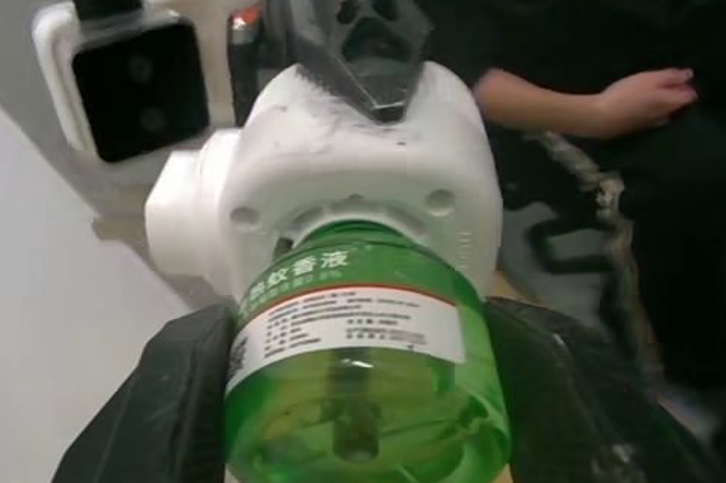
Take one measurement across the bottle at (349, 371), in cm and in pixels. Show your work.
Real size ≈ 3.5 cm
Edges: (229, 371), (497, 371)
Apparent size = 497 - 229 = 268 px
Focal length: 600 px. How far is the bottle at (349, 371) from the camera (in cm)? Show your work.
Depth = focal length * real size / apparent size = 600 * 3.5 / 268 = 7.8 cm
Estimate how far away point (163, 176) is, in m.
0.161
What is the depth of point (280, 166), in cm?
10.1
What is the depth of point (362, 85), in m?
0.104
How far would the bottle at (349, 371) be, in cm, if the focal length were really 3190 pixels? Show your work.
Depth = focal length * real size / apparent size = 3190 * 3.5 / 268 = 41.7 cm
